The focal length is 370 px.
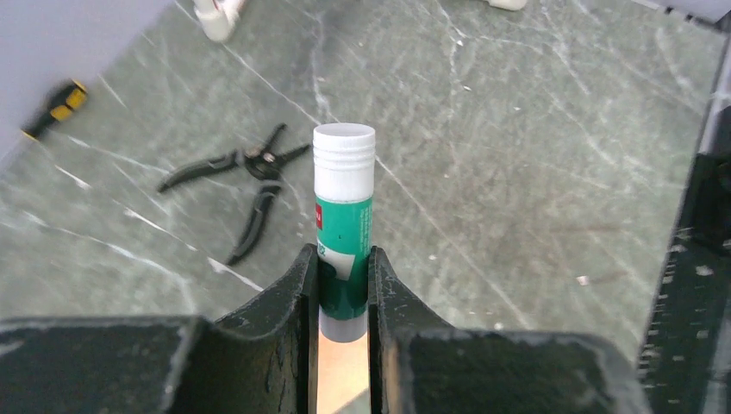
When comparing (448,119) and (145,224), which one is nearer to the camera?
(145,224)

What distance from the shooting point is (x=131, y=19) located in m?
0.485

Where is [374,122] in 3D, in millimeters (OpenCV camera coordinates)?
(12, -106, 458)

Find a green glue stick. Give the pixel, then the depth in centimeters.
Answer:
[343, 224], 11.2 centimeters

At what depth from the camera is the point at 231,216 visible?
41.4 centimetres

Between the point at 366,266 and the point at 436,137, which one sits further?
the point at 436,137

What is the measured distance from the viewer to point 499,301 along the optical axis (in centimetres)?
38.4

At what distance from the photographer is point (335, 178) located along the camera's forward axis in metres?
0.105

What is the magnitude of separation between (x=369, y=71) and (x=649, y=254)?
391mm

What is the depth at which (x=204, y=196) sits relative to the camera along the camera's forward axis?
1.384ft

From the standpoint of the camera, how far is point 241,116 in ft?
1.506

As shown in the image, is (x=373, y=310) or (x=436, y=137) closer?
(x=373, y=310)

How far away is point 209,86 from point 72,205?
210 millimetres

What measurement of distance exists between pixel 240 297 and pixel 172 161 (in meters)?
0.184

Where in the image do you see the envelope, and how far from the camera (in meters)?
(340, 375), 0.049 meters

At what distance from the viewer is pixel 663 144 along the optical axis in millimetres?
451

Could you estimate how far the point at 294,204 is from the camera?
41.9cm

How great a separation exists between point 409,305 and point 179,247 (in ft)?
1.241

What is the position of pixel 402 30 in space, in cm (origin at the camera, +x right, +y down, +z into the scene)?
(5.2, -24.5, 50.9)
